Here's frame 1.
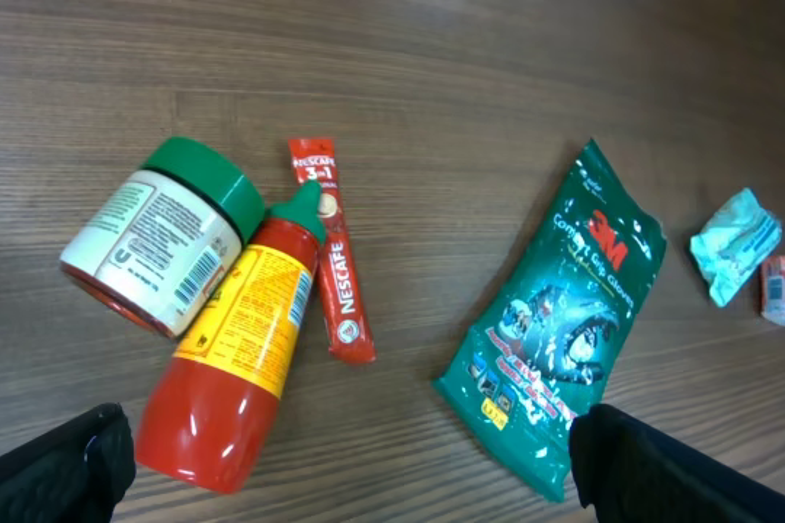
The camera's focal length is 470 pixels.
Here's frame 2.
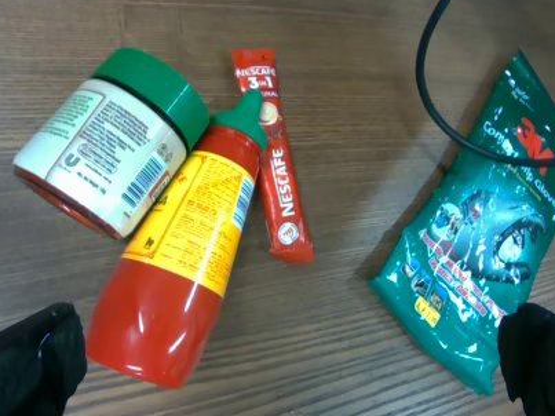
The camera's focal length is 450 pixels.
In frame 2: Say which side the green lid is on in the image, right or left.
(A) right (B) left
(B) left
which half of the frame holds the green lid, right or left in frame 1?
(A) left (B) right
(A) left
